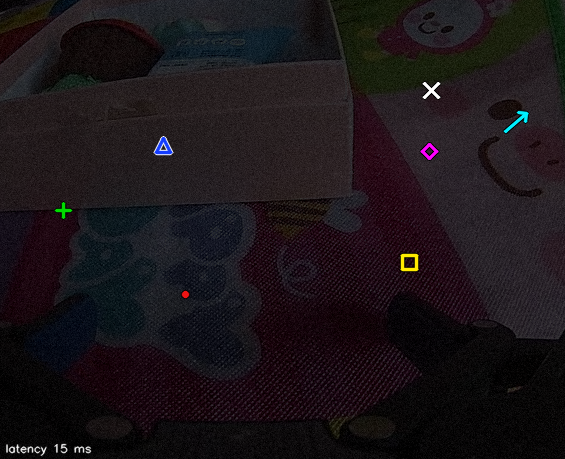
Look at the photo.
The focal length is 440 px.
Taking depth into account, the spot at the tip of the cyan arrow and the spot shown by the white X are 6.5 centimeters apart.
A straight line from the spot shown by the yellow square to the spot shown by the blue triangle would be 11.2 centimeters long.
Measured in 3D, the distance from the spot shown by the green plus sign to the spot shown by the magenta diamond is 19.6 centimeters.
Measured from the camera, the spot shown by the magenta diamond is 22.4 centimeters away.
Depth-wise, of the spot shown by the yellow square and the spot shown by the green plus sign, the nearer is the spot shown by the yellow square.
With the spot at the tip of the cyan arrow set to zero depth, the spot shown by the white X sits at 3.8 centimeters.
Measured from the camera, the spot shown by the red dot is 17.4 centimeters away.
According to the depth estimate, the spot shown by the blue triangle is 18.0 centimeters from the camera.
